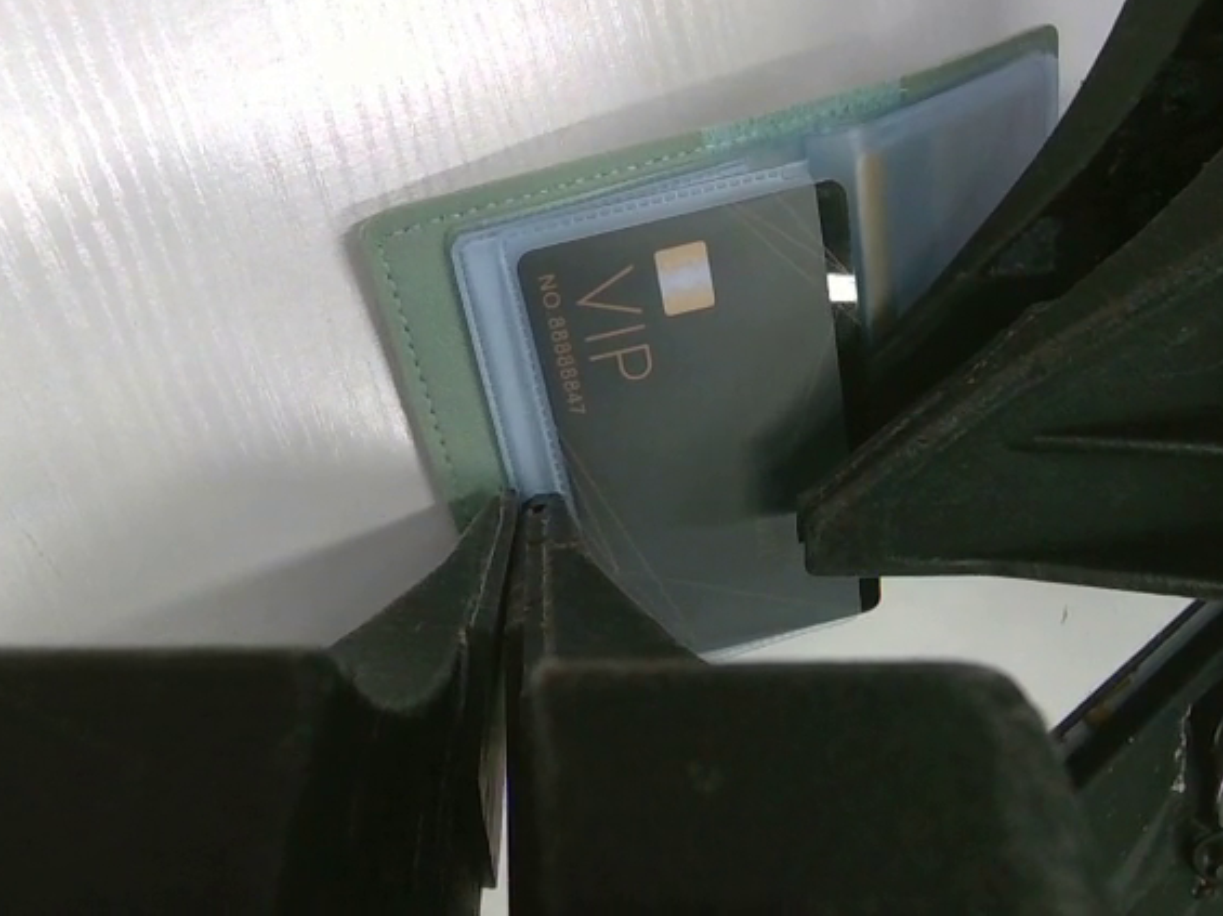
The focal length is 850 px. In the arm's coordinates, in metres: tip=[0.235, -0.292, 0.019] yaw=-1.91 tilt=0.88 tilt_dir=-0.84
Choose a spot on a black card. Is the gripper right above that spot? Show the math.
Black card: pixel (691, 336)
Going straight down, the gripper lands at: (510, 505)
Error right in the image ≈ 0.025 m
Error up in the image ≈ 0.031 m
Image right, in the arm's axes = (cos(yaw), sin(yaw)) = (cos(-1.91), sin(-1.91)) = (-0.333, -0.943)
Image up, in the arm's axes = (-sin(yaw), cos(yaw)) = (0.943, -0.333)
Move = error right * image right + error up * image up = 0.025 * (-0.333, -0.943) + 0.031 * (0.943, -0.333) = (0.021, -0.034) m
Goal = tip + move = (0.235, -0.292) + (0.021, -0.034) = (0.256, -0.326) m
Length of the move = sqrt(0.021^2 + (-0.034)^2) = 0.040 m
Lined up (within 0.02 m)? 0.040 >= 0.02, so no
